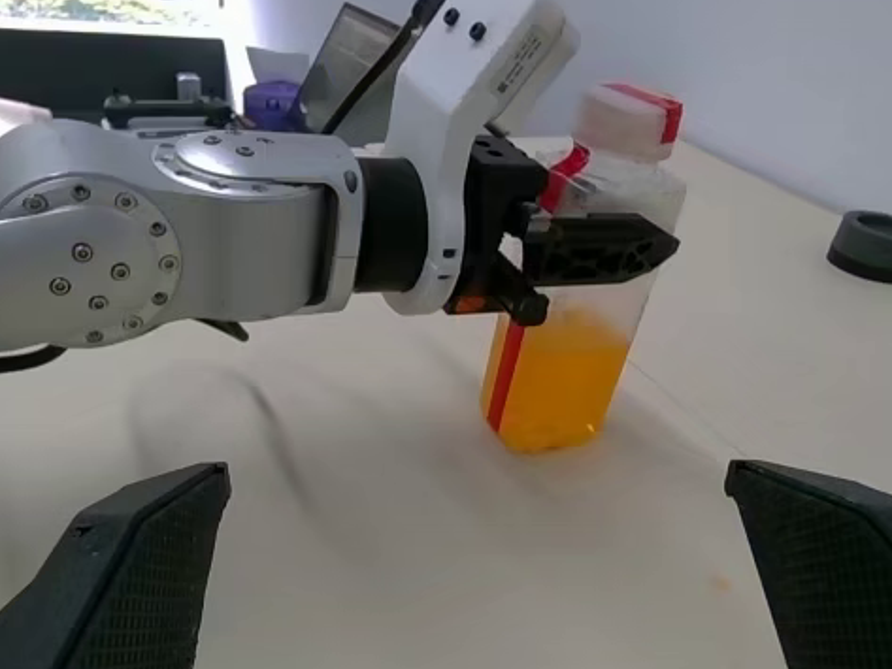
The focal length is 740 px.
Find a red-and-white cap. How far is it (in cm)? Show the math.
Location: (630, 123)
Endpoints: (578, 109), (678, 133)
Apparent size = √((678 − 578)² + (133 − 109)²) = 103 px
Actual size ≈ 3.9 cm
Depth = focal length × actual size / apparent size = 740 × 3.9 / 103 = 28.0 cm
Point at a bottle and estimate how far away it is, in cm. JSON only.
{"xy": [551, 379], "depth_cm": 33.3}
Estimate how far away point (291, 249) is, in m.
0.241
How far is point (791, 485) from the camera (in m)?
0.090
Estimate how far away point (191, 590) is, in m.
0.087
